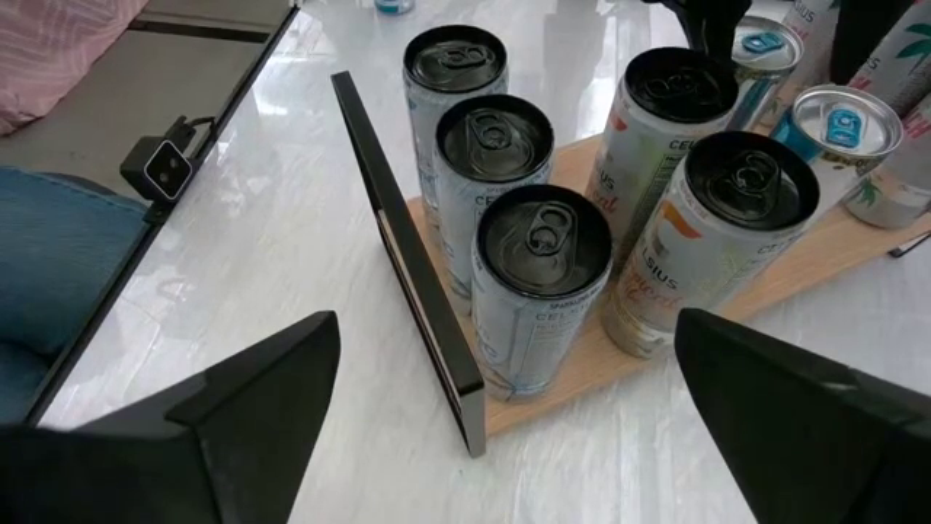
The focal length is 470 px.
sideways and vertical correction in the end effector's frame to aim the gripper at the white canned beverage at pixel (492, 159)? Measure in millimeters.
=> right 2 millimeters, up 25 millimeters
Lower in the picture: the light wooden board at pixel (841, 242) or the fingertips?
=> the fingertips
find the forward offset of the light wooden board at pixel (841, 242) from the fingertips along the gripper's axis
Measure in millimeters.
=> 248 millimeters
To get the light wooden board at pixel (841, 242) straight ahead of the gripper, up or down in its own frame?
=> down
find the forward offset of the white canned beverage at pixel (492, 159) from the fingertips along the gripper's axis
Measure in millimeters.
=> 120 millimeters
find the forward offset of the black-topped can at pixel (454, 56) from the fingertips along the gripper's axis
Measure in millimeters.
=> 173 millimeters
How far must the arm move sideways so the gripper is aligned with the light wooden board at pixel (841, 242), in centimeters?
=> right 28.0 centimeters
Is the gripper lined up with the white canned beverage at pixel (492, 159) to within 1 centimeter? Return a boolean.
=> false
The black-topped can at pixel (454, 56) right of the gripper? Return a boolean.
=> false
